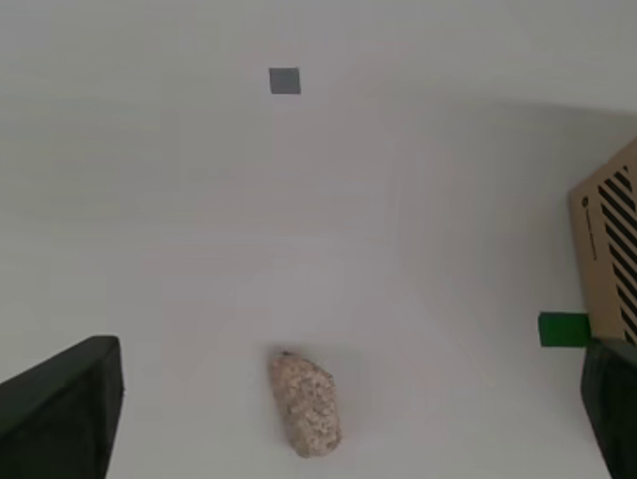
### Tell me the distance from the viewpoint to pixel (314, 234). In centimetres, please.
It's about 46.9 centimetres away.

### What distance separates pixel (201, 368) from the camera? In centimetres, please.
42.1 centimetres, roughly.

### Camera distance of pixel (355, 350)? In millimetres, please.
About 447 millimetres from the camera.

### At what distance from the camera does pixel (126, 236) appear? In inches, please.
Somewhere near 17.3 inches.

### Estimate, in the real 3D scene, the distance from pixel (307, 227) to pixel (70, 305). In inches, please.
roughly 6.4 inches

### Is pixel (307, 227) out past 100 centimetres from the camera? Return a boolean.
false

